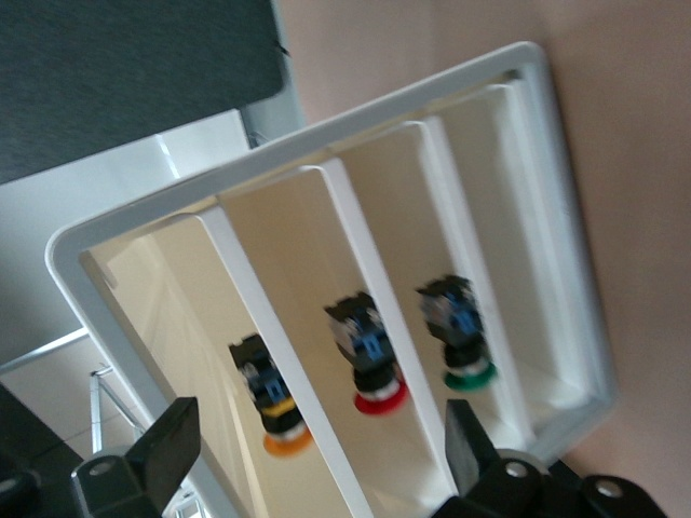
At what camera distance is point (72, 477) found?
10.1 cm

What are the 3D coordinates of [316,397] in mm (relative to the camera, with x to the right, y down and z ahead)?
(-18, 76, 237)

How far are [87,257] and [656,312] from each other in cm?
33.0

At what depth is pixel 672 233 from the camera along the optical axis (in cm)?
24.0

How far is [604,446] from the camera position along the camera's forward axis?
1.217 feet

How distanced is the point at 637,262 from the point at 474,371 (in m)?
0.127

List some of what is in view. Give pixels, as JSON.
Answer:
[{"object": "orange-capped button", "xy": [275, 409]}, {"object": "drawer", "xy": [232, 368]}]

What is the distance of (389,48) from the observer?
40.3 cm

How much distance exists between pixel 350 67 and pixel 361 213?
0.319 metres

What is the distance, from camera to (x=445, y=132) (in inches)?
9.90

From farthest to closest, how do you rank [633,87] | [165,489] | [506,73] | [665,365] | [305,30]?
[305,30], [665,365], [506,73], [633,87], [165,489]

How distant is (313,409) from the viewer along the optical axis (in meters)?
0.238

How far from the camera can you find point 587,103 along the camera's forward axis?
0.252 metres

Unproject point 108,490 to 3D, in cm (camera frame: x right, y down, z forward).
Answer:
(-5.5, 5.2, 9.5)

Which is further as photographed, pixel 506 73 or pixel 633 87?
pixel 506 73

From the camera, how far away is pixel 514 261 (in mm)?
335

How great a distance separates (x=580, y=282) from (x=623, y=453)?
0.172 meters
